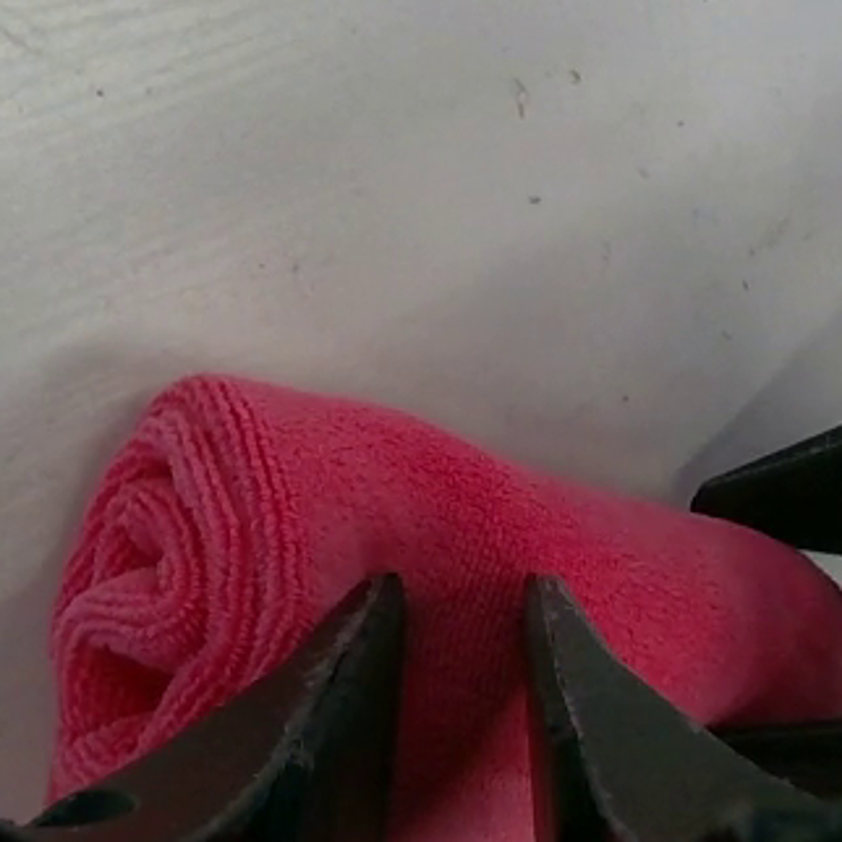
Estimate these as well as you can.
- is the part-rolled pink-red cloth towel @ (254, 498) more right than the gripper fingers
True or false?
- false
